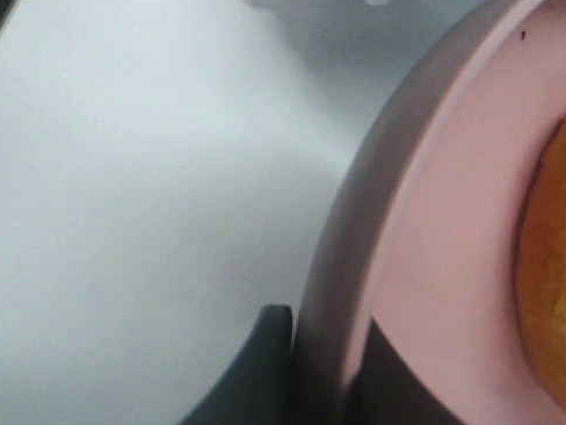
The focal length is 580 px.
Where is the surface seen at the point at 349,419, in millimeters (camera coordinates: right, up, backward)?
(10, -30, -86)

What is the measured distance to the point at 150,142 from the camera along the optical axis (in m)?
0.244

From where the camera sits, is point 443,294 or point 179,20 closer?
point 443,294

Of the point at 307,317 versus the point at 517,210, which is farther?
the point at 517,210

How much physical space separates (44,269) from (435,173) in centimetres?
15.8

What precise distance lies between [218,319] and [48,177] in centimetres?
9.7

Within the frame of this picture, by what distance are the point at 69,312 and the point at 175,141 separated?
8.1 centimetres

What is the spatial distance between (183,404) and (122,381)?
31mm

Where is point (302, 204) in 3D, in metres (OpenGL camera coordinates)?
(0.010, 0.004, -0.292)

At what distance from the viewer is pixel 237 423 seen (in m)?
0.076

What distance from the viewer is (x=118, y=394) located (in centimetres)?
24.5

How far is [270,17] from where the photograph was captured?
10.94 inches

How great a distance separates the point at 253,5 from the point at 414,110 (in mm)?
195

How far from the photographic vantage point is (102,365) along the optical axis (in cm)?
24.1

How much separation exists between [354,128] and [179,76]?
10.3 centimetres

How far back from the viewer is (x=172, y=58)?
249 mm

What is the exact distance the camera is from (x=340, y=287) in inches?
3.61

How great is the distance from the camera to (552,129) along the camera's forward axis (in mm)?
157

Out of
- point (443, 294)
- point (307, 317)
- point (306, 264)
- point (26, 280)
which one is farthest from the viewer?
point (306, 264)

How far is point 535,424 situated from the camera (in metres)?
0.162

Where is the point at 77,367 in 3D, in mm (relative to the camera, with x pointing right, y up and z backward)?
(-81, -61, -235)

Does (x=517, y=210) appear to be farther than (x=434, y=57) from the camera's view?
Yes

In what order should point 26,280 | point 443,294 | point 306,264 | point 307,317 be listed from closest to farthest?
point 307,317 < point 443,294 < point 26,280 < point 306,264
